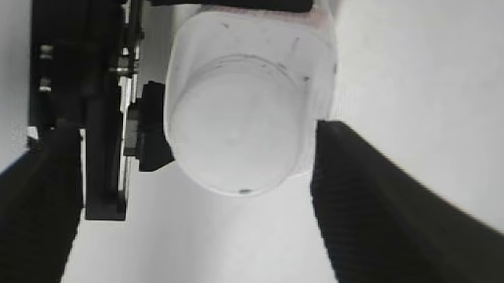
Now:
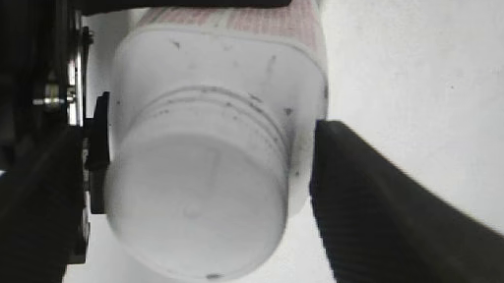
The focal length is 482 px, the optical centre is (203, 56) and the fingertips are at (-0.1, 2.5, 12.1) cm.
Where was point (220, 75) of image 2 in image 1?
[258, 48]
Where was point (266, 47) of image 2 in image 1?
[292, 31]
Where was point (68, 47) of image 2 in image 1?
[135, 33]
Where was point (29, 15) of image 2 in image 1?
[110, 3]
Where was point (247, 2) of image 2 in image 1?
[276, 7]
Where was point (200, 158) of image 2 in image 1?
[244, 96]
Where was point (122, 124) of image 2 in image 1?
[179, 83]
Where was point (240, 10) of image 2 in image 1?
[271, 11]
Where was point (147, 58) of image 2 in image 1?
[202, 34]
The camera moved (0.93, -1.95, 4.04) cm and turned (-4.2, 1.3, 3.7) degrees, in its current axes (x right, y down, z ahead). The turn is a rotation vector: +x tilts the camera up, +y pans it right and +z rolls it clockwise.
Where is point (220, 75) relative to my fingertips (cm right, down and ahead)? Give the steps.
Same point in image 1: (258, 48)
Lens distortion: small
Corrected for the turn = (258, 48) rotated by (4.2, -1.3, -3.7) degrees = (245, 9)
Parallax in y = 9 − 75 = -66 px
Pixels from centre = 9 − 56 = -47 px
Depth = (focal length × move down − pixels from centre × move ahead) ÷ parallax = (482 × (-1.95) − (-47) × 4.04) ÷ (-66) = (-939.9 − (-189.88)) ÷ (-66) = -750.02 ÷ (-66) = 11.4 cm
Right of the camera = (x − centre x) × depth ÷ focal length = (220 − 203) × 11.4 ÷ 482 = 0.4 cm
Down from the camera = (y − centre y) × depth ÷ focal length = (75 − 56) × 11.4 ÷ 482 = 0.4 cm
From the fingertips = (right, down, depth) − fingertips = (0.4, 0.4, 11.4) − (-0.1, 2.5, 12.1) = (0.5, -2.1, -0.7) cm
If I closed now, would that point be between the fingertips? no
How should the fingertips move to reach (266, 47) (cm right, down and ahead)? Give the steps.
Same point in image 1: (292, 31)
Lens distortion: small
Corrected for the turn = (292, 31) rotated by (4.2, -1.3, -3.7) degrees = (278, -10)
Parallax in y = -10 − 47 = -57 px
Pixels from centre = -10 − 56 = -66 px
Depth = (focal length × move down − pixels from centre × move ahead) ÷ parallax = (482 × (-1.95) − (-66) × 4.04) ÷ (-57) = (-939.9 − (-266.64)) ÷ (-57) = -673.26 ÷ (-57) = 11.8 cm
Right of the camera = (x − centre x) × depth ÷ focal length = (266 − 203) × 11.8 ÷ 482 = 1.5 cm
Down from the camera = (y − centre y) × depth ÷ focal length = (47 − 56) × 11.8 ÷ 482 = -0.2 cm
From the fingertips = (right, down, depth) − fingertips = (1.5, -0.2, 11.8) − (-0.1, 2.5, 12.1) = (1.6, -2.7, -0.3) cm
If I closed now, would that point be between the fingertips? no
